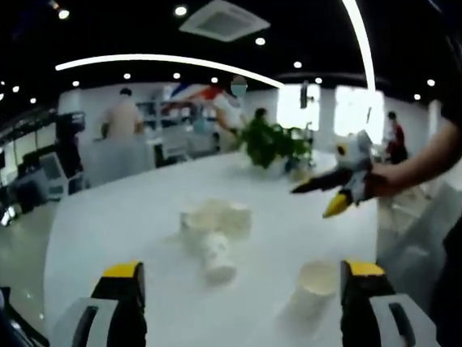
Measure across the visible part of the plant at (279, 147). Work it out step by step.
Physical span ≈ 35.7 cm
Edge pixels: (239, 137), (306, 155)
Span in the image = √((306 − 239)² + (155 − 137)²) = 69 px
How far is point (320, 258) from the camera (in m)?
0.357
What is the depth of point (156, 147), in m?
2.631
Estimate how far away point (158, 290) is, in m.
0.271
